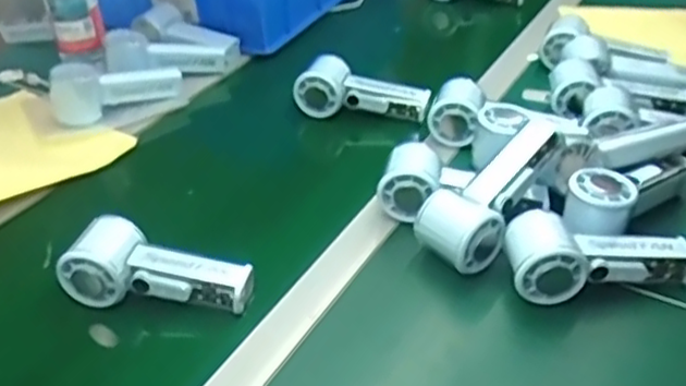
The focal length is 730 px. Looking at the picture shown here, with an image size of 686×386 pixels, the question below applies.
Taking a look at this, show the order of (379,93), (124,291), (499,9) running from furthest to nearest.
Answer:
(499,9) > (379,93) > (124,291)

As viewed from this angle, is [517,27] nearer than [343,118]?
No

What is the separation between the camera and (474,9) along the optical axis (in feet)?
4.025

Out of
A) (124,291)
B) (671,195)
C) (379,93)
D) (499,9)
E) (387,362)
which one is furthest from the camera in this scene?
(499,9)

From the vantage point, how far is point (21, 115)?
0.892m

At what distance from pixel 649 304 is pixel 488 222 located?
14.9cm

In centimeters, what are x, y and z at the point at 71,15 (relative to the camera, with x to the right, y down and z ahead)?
(-35.0, -22.8, 94.2)

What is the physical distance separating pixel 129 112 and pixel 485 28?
2.058 feet

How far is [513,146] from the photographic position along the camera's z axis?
0.720 m

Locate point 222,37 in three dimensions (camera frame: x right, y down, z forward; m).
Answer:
(-0.166, -0.214, 1.009)

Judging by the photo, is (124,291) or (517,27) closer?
(124,291)

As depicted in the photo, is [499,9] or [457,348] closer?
[457,348]

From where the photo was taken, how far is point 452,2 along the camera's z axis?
4.014 ft

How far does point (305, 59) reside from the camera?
1.154m

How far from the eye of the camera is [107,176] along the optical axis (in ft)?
2.616

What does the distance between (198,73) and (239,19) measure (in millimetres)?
96

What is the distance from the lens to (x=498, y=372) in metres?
0.559

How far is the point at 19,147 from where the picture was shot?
790mm

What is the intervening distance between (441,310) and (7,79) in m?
0.700

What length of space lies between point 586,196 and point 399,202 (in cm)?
16.6

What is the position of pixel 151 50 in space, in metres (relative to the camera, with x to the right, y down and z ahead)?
(-0.251, -0.187, 0.960)

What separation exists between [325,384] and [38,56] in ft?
2.645

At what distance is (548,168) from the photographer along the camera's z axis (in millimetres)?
678
